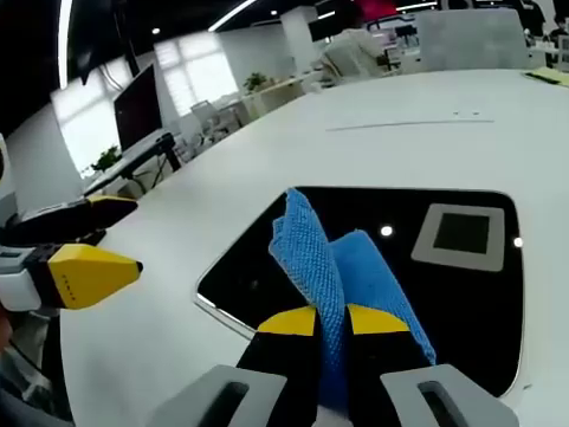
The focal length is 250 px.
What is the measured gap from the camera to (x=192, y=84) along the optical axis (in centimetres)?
412.9

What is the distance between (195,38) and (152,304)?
5492 mm

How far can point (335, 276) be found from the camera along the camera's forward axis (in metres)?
0.110

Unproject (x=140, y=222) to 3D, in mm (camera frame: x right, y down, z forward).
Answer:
(-280, 22, 426)

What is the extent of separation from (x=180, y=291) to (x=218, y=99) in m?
4.962

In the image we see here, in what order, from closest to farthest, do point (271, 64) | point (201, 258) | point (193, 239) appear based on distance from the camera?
point (201, 258) < point (193, 239) < point (271, 64)

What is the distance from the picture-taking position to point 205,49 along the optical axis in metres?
4.149

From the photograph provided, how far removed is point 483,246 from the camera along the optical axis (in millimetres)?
119

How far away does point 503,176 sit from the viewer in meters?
0.159

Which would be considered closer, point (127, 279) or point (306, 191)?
point (127, 279)

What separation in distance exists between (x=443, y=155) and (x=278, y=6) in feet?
20.025

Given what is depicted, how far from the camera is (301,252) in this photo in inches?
4.55

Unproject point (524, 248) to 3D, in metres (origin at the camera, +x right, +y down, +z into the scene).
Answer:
(0.149, 0.027, 0.102)

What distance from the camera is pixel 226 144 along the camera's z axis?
2.233 ft

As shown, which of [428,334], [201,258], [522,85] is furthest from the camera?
[522,85]

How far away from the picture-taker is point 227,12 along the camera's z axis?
12.174ft

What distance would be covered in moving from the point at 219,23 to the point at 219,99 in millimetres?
1740

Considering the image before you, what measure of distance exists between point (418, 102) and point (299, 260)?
46.7cm

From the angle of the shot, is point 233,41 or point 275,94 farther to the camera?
point 233,41

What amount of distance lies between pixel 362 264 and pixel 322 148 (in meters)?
0.277

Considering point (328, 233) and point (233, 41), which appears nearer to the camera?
point (328, 233)

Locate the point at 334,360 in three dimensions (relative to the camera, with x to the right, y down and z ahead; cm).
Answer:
(1.7, 5.8, 8.5)

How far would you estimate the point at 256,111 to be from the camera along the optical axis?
3545mm
